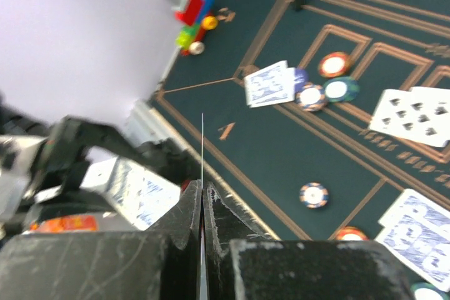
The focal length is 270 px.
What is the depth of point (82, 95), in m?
0.710
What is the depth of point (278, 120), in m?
0.512
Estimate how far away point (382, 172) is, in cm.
39.4
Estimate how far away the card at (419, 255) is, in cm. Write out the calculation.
True size ≈ 5.8 cm
Opposite edges: (410, 268), (437, 232)
Size in the image = √((437 − 410)² + (268 − 232)²) = 45 px
Depth = focal length × true size / size in the image = 270 × 5.8 / 45 = 34.8 cm
